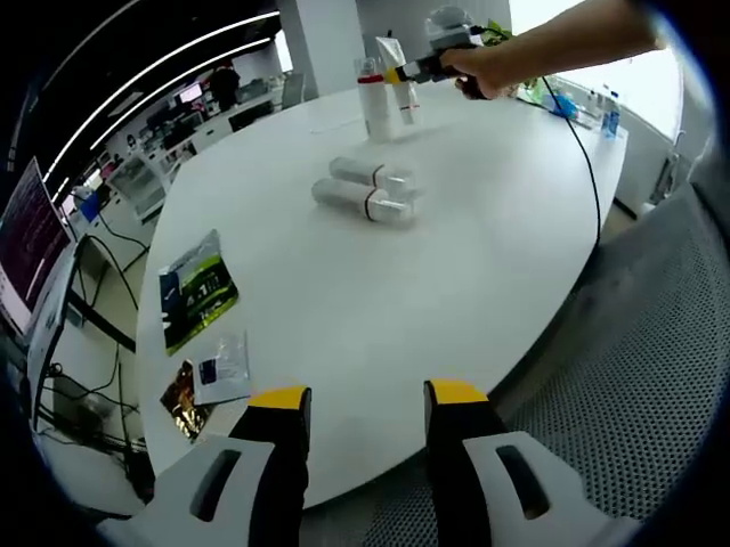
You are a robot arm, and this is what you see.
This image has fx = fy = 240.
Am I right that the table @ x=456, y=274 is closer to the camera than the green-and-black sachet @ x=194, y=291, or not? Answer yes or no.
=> yes
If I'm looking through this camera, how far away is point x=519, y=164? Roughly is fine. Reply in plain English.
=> The range from the camera to point x=519, y=164 is 0.30 m.
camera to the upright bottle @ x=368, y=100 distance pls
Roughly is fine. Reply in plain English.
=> Seen from the camera, the upright bottle @ x=368, y=100 lies at a depth of 0.33 m.
